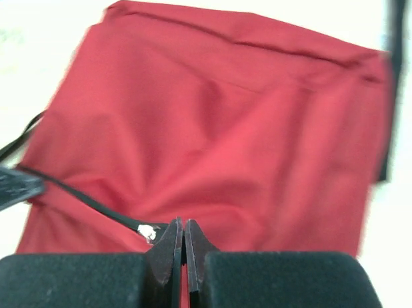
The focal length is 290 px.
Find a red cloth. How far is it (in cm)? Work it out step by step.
Location: (221, 122)
Edges: (62, 82), (379, 171)
Size in pixels = √((379 − 62)² + (171 − 82)²) = 329 px
True size ≈ 27.5 cm
Distance = focal length × true size / size in pixels = 290 × 27.5 / 329 = 24.2 cm
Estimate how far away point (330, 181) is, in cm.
21.4
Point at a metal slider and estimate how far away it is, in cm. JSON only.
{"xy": [147, 232], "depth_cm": 19.9}
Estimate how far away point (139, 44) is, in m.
0.275
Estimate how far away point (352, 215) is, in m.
0.216
